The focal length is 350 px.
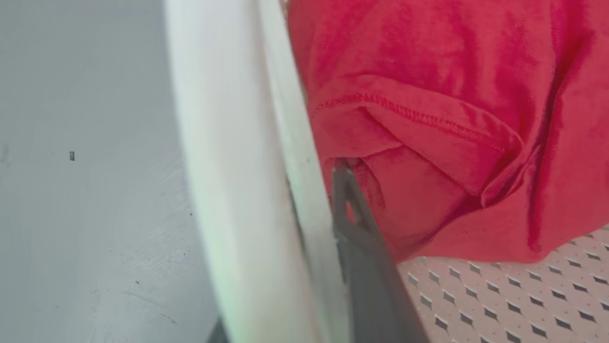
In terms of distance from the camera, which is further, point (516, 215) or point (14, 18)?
point (14, 18)

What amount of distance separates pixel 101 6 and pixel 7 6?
0.106m

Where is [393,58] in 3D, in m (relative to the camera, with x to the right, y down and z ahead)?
(0.052, -0.066, 0.197)

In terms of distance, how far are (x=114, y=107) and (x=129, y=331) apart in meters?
0.264

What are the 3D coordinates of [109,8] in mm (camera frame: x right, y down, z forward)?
(-227, -191, 410)

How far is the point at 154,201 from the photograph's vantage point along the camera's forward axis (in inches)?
16.79

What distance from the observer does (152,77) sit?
16.45 inches

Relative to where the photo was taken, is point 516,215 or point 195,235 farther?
point 195,235

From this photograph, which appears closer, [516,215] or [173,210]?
[516,215]

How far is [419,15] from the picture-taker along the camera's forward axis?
19.6cm

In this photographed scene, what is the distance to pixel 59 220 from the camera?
0.422 m

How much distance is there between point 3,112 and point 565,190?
1.814 feet

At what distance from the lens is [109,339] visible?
429mm

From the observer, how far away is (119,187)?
0.423 metres

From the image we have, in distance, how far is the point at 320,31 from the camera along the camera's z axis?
0.667 feet

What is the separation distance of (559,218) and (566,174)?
28 millimetres

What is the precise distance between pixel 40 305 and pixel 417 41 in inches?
19.57

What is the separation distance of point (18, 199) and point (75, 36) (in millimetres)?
200

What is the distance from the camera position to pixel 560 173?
20.1cm

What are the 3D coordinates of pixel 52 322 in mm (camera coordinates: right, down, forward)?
(-295, 178, 427)

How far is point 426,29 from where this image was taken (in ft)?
0.643
